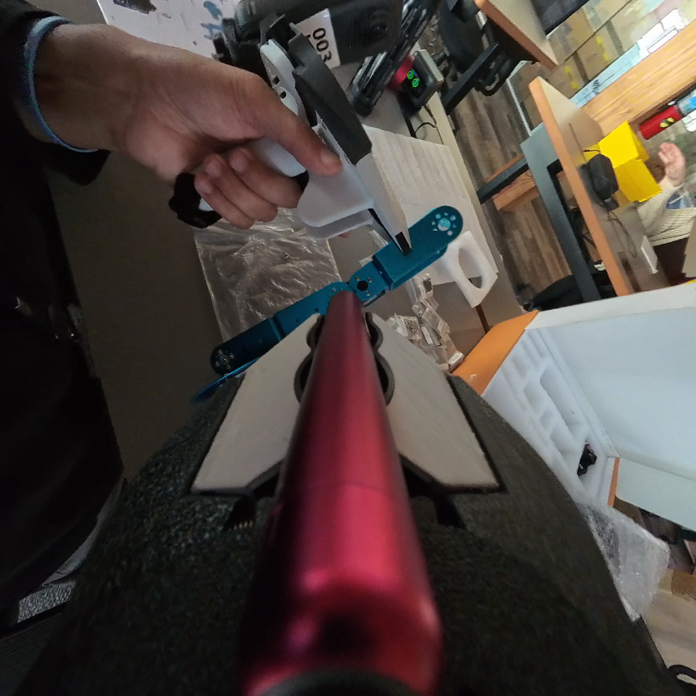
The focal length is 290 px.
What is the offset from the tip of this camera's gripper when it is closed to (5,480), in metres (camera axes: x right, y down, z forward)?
(-0.212, 0.097, 0.029)

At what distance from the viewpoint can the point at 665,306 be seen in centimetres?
30.5

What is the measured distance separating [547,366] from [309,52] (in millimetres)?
569

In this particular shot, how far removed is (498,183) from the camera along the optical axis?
1.515 metres

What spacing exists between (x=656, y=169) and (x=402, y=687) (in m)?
2.426

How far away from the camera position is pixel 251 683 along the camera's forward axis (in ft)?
0.122

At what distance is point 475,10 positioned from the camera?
4.211 feet

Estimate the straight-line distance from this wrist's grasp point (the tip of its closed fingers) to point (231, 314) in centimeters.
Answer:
20.8

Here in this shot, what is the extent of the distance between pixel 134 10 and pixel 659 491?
0.982 meters

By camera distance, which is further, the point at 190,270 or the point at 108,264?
the point at 190,270

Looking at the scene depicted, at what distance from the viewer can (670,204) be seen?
4.397ft

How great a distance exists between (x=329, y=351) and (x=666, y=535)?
3379 mm

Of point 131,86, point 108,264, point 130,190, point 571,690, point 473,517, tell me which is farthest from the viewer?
point 130,190

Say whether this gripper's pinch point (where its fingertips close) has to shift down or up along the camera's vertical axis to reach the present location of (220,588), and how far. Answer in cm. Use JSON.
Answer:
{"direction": "down", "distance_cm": 5.2}

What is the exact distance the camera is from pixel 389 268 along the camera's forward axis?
0.209 m

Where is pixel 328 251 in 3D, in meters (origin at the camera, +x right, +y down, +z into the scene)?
(-0.028, -0.136, 0.412)

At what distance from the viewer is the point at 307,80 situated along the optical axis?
6.46 inches

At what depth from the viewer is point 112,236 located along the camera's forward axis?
10.90 inches

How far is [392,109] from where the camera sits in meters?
0.591

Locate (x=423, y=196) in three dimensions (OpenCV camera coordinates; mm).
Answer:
(146, -293, 566)

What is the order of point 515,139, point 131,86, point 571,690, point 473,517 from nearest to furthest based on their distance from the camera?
point 571,690
point 473,517
point 131,86
point 515,139

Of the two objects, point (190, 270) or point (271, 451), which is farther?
point (190, 270)

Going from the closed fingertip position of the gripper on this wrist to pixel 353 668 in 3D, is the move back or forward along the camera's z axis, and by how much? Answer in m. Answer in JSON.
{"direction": "back", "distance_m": 0.114}

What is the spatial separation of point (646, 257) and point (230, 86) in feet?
5.679

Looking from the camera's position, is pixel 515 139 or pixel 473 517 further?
pixel 515 139

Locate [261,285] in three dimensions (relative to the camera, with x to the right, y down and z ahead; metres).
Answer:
(-0.102, -0.074, 0.345)

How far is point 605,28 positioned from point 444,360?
4581 millimetres
